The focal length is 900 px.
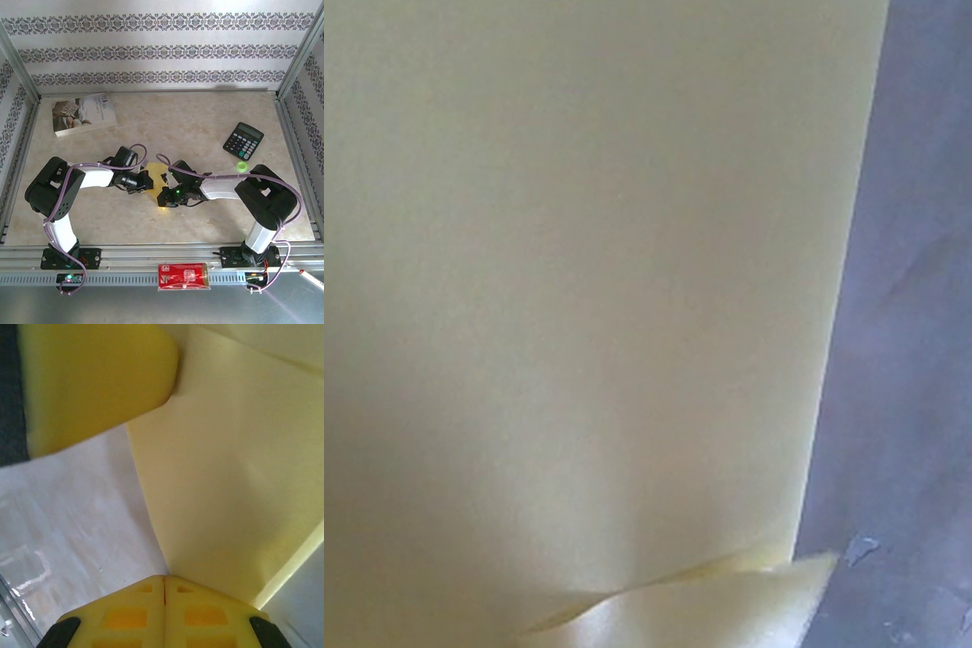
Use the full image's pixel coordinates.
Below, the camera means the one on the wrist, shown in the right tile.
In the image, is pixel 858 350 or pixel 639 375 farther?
pixel 858 350

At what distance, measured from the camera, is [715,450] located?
10.8 cm

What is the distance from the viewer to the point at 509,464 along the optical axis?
81 mm

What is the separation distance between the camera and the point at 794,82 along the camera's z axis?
4.11 inches

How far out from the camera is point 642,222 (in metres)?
0.09

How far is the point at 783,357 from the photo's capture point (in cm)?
11.6

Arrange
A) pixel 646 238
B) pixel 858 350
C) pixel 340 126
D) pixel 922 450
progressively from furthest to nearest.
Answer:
pixel 922 450 → pixel 858 350 → pixel 646 238 → pixel 340 126

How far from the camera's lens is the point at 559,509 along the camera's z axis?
88 millimetres

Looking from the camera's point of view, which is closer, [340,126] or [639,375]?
[340,126]

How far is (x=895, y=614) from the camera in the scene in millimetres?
177

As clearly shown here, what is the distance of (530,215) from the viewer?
0.251 ft

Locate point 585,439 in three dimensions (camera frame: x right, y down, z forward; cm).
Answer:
(-0.6, 1.1, 8.9)

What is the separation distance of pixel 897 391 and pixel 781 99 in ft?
0.21

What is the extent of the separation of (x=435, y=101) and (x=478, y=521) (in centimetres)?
3.6

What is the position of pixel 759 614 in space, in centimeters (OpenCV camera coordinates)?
(1.6, 4.1, 12.8)

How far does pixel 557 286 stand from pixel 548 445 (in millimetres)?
15

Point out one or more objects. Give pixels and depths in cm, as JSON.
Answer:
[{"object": "sheet", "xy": [391, 290], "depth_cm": 6.7}]
